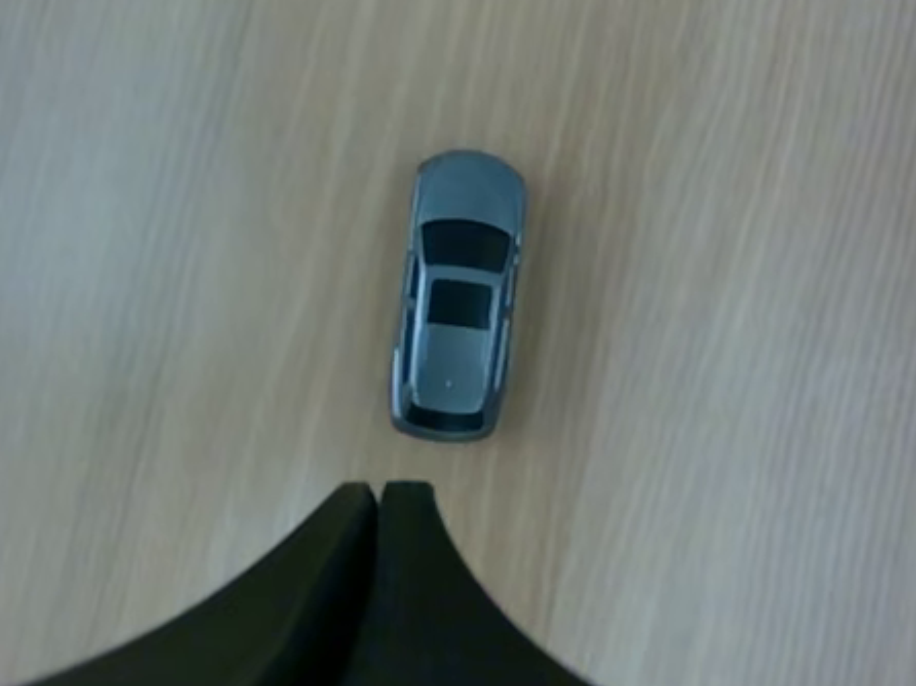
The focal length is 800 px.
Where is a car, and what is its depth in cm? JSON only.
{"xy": [463, 294], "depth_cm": 17.8}
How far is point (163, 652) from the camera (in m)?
0.064
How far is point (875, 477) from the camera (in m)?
0.196
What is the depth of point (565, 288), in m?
0.197
